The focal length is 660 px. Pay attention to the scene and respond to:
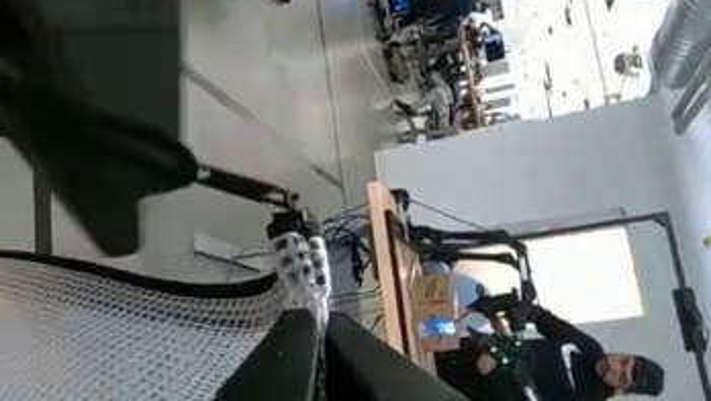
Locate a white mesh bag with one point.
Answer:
[45,381]

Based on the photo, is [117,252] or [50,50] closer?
[50,50]

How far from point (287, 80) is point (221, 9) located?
85.8cm

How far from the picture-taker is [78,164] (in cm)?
16.7

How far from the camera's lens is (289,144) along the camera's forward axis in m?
3.903

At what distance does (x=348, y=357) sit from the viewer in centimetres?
8.6

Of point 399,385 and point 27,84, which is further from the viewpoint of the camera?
point 27,84

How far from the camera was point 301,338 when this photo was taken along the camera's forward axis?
0.091m

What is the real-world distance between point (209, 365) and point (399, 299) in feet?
7.417

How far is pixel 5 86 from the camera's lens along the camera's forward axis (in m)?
0.170

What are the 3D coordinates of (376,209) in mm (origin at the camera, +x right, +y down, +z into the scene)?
(68, 35, 2421)

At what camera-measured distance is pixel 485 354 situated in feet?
9.391

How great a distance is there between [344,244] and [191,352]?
2.641 m

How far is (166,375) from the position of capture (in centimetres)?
13.9

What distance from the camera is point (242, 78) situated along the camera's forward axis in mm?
3466

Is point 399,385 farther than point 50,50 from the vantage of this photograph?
No

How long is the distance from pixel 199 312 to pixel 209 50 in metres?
3.155

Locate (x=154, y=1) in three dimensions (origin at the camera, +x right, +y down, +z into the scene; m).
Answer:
(-0.046, -0.045, 0.147)
